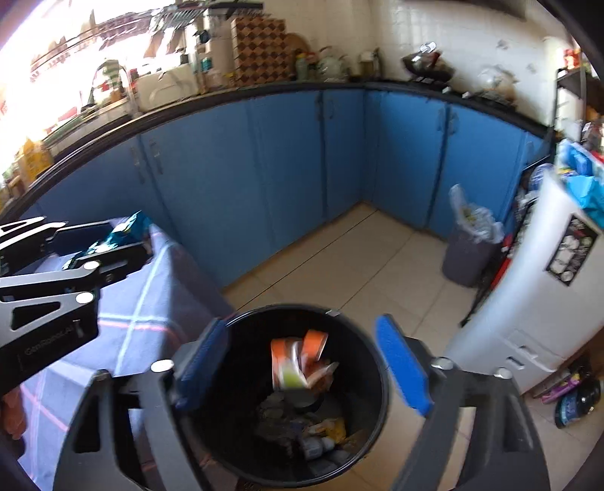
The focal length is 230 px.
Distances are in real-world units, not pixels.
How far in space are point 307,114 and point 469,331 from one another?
3.237ft

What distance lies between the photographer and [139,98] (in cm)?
64.8

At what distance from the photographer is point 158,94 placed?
0.699 metres

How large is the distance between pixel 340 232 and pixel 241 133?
0.764m

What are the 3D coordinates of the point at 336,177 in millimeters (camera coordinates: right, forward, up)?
(179, 1144, 408)

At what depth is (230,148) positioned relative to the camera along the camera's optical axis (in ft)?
2.262

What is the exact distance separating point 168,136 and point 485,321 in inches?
40.21

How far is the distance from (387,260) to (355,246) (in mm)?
185

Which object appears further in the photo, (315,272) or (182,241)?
(315,272)

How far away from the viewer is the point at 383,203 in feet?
4.315

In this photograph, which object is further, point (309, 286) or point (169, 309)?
point (309, 286)

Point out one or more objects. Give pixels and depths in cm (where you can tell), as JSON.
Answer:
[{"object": "orange carton", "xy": [294, 363]}, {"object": "black bin", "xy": [362, 340], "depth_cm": 24.3}]

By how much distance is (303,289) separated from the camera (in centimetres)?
98.5

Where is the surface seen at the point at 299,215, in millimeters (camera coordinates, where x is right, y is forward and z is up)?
(-11, 1095, 195)

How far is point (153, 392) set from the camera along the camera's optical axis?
0.055 meters

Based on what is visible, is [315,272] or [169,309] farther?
[315,272]

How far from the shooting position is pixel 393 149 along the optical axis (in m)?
1.058

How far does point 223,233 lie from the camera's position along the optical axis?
2.761 ft
